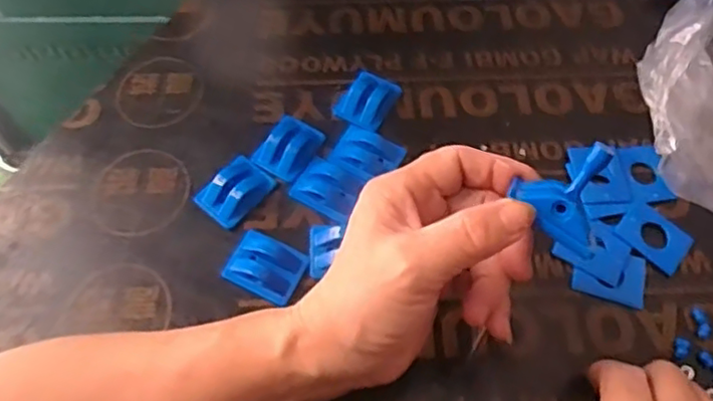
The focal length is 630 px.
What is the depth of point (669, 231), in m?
0.39
